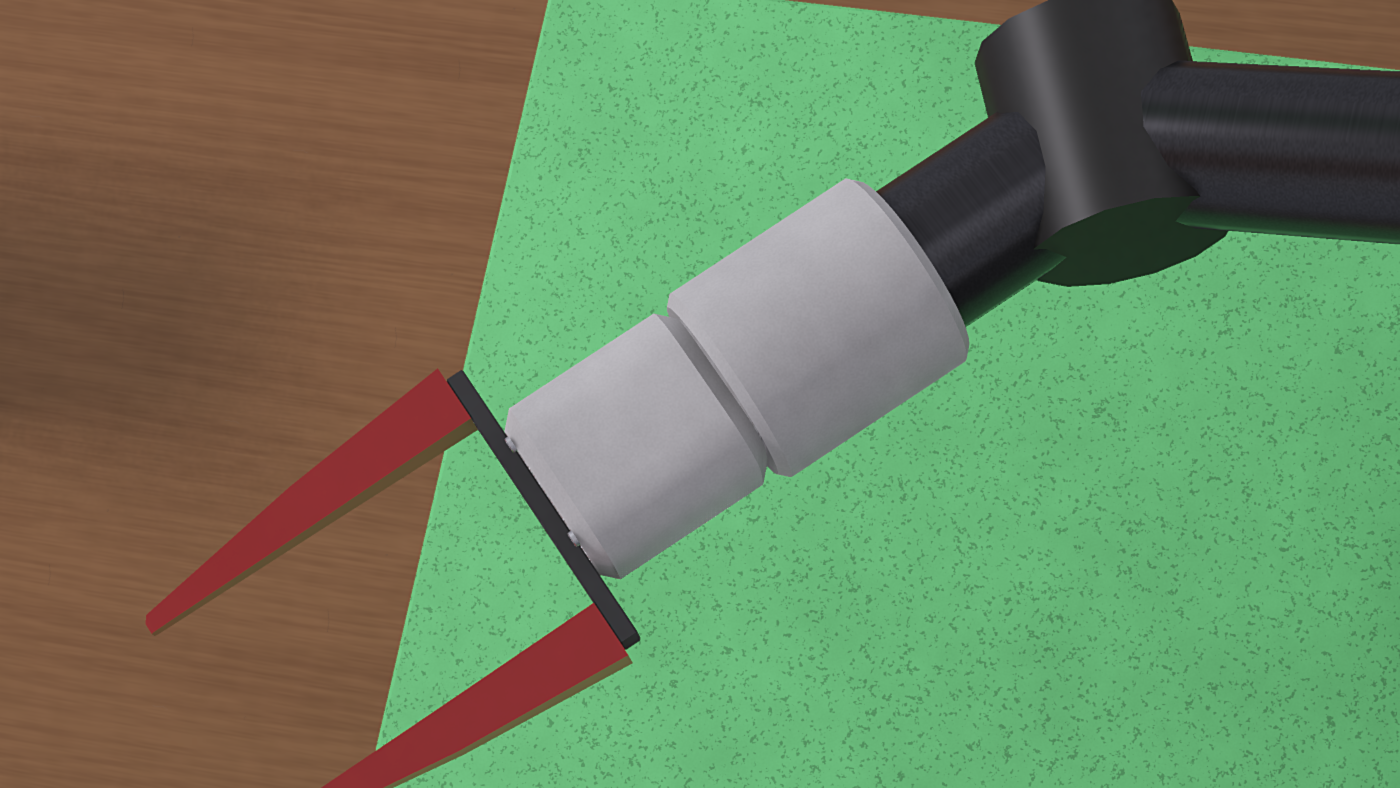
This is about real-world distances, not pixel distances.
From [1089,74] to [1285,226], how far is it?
7.2cm

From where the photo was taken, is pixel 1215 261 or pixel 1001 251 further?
pixel 1215 261

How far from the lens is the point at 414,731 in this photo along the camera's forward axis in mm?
852

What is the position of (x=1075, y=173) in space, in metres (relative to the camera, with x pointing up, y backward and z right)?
(0.064, -0.854, 0.109)

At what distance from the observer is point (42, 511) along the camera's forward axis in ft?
7.229

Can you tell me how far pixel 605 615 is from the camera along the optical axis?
854 mm

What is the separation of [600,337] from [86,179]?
1.179 metres

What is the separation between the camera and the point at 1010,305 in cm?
117.4

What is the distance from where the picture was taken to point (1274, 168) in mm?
834

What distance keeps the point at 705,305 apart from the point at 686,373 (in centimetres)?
2.1

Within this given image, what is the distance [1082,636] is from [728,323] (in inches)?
13.14

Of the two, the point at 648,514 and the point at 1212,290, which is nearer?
the point at 648,514

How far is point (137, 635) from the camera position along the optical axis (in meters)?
2.161

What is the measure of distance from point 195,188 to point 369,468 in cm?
143.7

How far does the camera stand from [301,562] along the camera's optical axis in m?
2.158

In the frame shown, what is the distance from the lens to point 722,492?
2.809 ft

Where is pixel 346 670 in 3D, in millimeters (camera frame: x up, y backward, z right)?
(-201, -2127, -257)

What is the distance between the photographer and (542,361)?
3.933 ft

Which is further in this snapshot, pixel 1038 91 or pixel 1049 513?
pixel 1049 513

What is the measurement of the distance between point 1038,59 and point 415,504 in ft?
4.391

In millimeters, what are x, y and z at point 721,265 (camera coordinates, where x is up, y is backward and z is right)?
(38, -866, 6)
